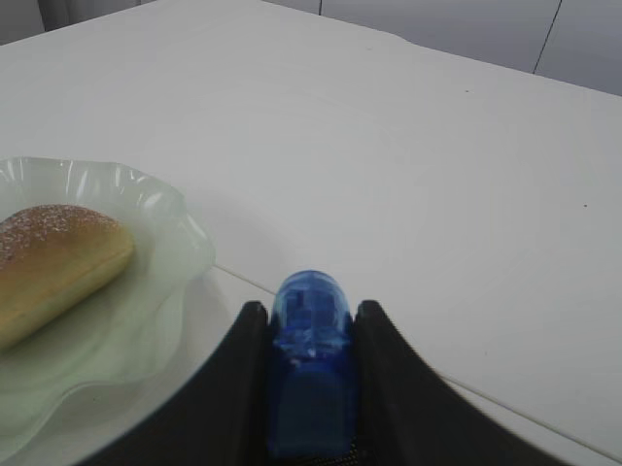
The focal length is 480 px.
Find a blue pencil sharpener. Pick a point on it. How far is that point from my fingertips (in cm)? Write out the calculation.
Where the fingertips would meet: at (308, 314), depth ≈ 12.1 cm
Blue pencil sharpener: at (309, 366), depth ≈ 9.5 cm
Forward = object depth − fingertip depth = 9.5 − 12.1 = -2.6 cm
Right of the fingertips ≈ 0.0 cm
Down from the fingertips ≈ 0.5 cm
Total distance = √(forward² + right² + down²) = √((-2.6)² + 0.0² + 0.5²) = 2.6 cm
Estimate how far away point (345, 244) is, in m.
0.385
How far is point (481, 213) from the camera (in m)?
0.432
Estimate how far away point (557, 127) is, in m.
0.579
